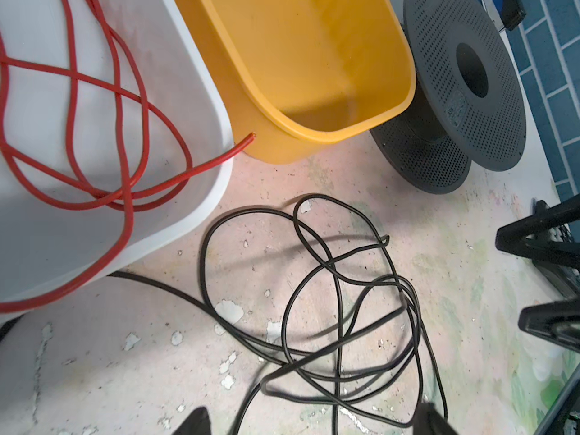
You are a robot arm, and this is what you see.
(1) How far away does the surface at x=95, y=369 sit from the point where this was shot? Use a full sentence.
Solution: From the viewpoint of this photo, the surface at x=95, y=369 is 16.0 cm away.
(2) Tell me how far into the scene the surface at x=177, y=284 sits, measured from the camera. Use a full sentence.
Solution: The range from the camera to the surface at x=177, y=284 is 18.9 cm.
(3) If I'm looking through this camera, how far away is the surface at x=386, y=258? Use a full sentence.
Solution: The camera depth at the surface at x=386, y=258 is 27.2 cm.
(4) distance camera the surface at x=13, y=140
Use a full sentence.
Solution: The distance between the lens and the surface at x=13, y=140 is 16.8 cm.
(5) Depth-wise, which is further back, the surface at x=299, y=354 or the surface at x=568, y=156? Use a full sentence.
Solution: In this photo, of the surface at x=299, y=354 and the surface at x=568, y=156, the more distant one is the surface at x=568, y=156.
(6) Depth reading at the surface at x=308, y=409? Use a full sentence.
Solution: The camera is separated from the surface at x=308, y=409 by 20.6 cm.
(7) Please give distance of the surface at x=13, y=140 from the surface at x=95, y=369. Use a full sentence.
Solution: As the crow flies, the surface at x=13, y=140 to the surface at x=95, y=369 is 11.7 cm.
